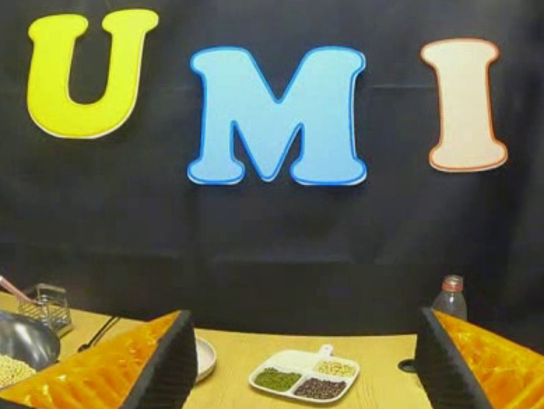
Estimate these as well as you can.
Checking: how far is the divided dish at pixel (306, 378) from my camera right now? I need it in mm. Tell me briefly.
Estimated at 686 mm.
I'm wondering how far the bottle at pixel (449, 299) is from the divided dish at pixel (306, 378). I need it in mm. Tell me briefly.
Best guess: 268 mm.
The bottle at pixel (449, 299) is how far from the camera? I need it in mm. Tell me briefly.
636 mm, roughly.
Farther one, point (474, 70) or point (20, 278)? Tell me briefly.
I'd go with point (20, 278).
